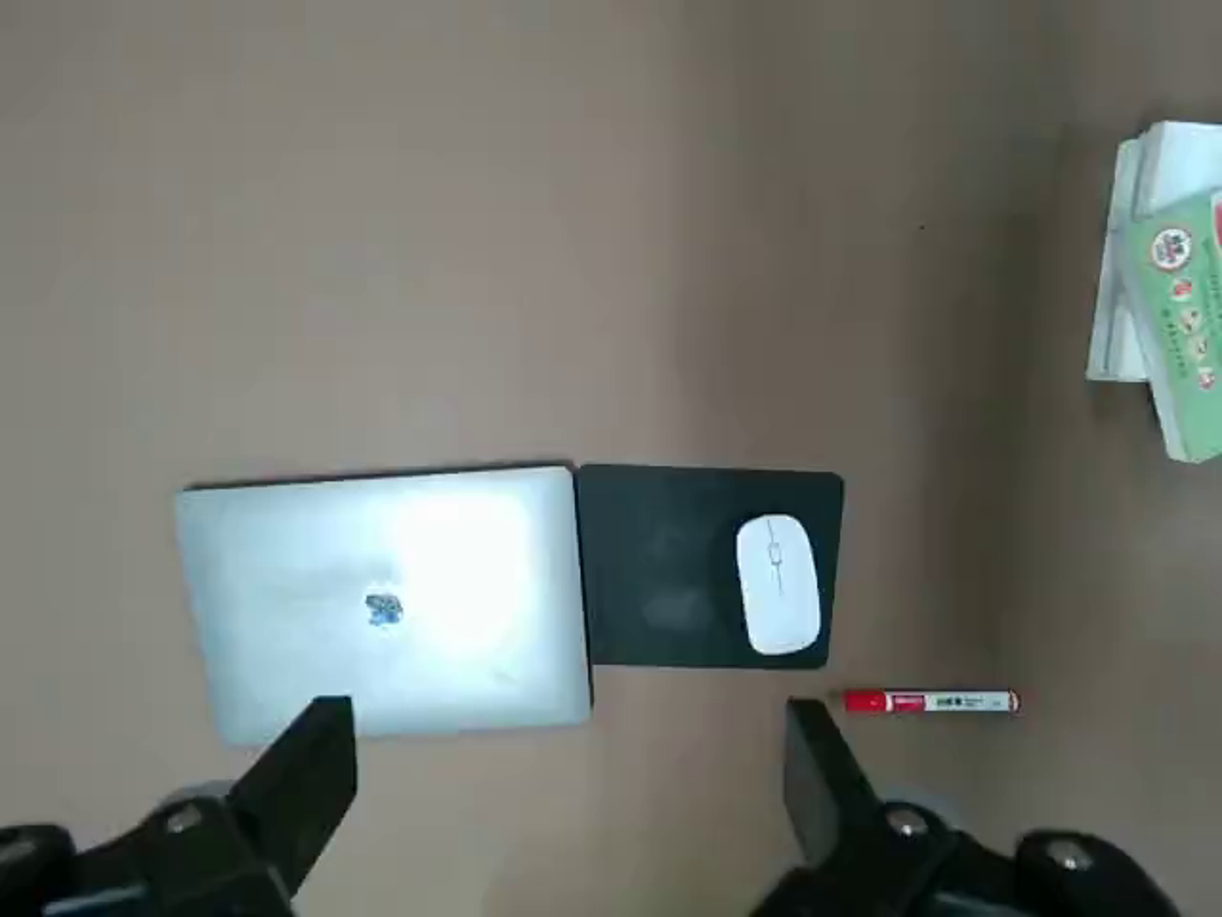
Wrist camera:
Select the object that is smaller in real life: the laptop or the mouse.
the mouse

Hey, how would you shift the mouse at 778,577 so it ends up where the laptop at 417,597 is? Use the camera's left/right, up/down and forward/back. Measure in centimeters.
27.7 cm left; 1.7 cm down; 1.4 cm forward

